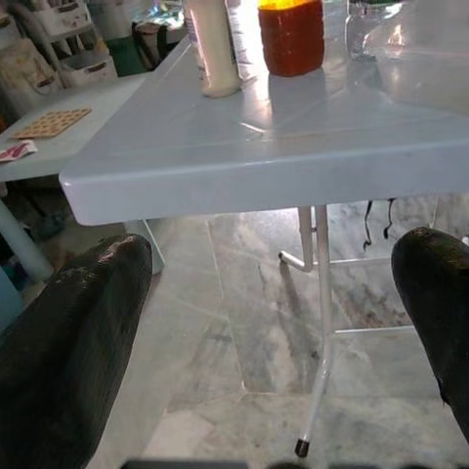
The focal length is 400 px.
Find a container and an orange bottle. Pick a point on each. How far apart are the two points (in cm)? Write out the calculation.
Container: at (205, 15), depth ≈ 36.3 cm
Orange bottle: at (290, 23), depth ≈ 39.1 cm
Offset across the image ≈ 8.2 cm
Depth offset = 39.1 − 36.3 = 2.8 cm
Total distance = √(offset across the image² + depth offset²) = √(8.2² + 2.8²) = 8.7 cm
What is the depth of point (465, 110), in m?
0.292
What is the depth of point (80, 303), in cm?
6.6
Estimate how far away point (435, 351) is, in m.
0.082
